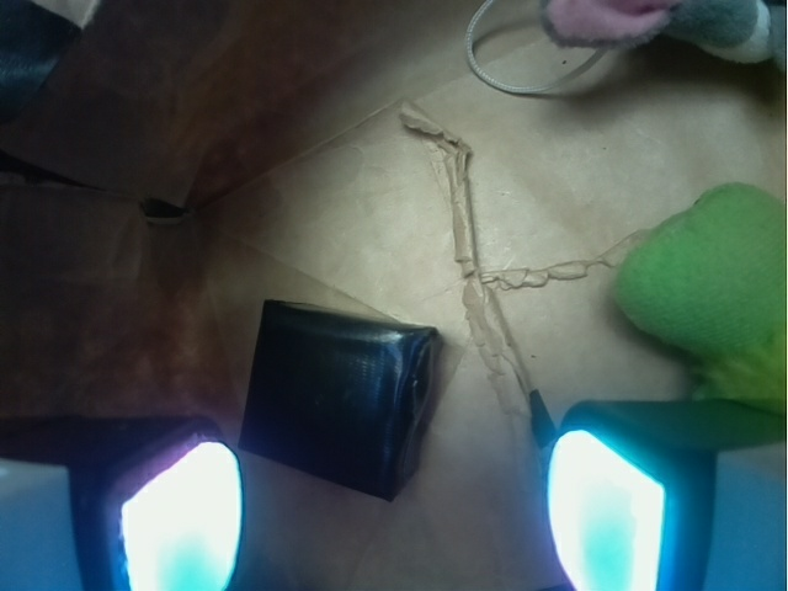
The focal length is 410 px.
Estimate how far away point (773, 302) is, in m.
0.07
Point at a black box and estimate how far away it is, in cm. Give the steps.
Position in the image: (340, 393)
Edge pixels: (327, 480), (355, 317)
Span in pixels = sqrt((355 - 327)^2 + (480 - 317)^2) = 165 px
True span: about 4.1 cm
Depth = focal length * true span / span in pixels = 410 * 4.1 / 165 = 10.2 cm
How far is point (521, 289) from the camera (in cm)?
10.8
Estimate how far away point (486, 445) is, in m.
0.11
